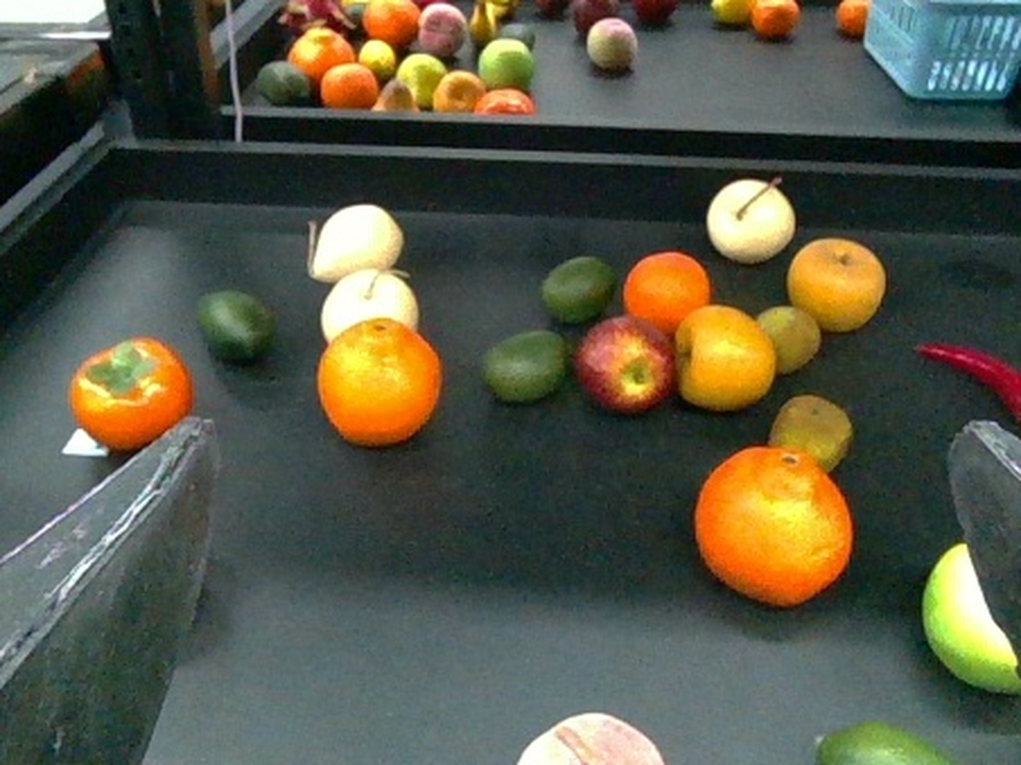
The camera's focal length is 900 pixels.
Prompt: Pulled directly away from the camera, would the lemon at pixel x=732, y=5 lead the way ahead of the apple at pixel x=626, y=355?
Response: Yes

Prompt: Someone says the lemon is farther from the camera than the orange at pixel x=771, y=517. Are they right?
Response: Yes

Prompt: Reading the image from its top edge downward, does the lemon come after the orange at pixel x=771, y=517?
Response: No

